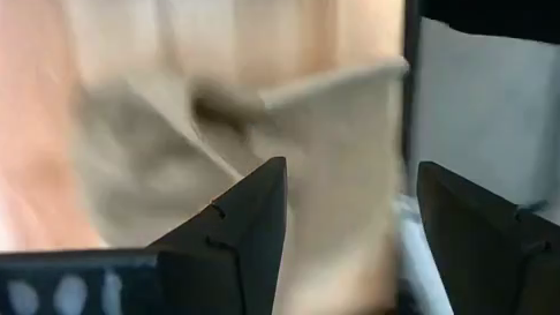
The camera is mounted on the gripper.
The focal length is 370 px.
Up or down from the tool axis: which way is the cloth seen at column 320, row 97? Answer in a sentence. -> For pointing at the cloth seen at column 320, row 97, the required vertical shift in the gripper's own frame is down.
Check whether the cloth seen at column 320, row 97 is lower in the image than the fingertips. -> No.
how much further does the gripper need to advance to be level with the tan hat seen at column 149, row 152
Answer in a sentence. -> Measured along the approach axis, the fingertips are short of the tan hat seen at column 149, row 152 by 10.2 centimeters.
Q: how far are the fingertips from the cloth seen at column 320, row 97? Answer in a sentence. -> The gap between the jaw tips and the cloth seen at column 320, row 97 is about 17.6 centimeters.
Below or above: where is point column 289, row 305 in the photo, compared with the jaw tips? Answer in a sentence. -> In the photo, point column 289, row 305 is below the jaw tips.
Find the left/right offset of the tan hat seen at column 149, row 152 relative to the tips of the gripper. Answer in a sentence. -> Lining my fingers up with the tan hat seen at column 149, row 152 takes a sideways move of 11.4 centimeters left.
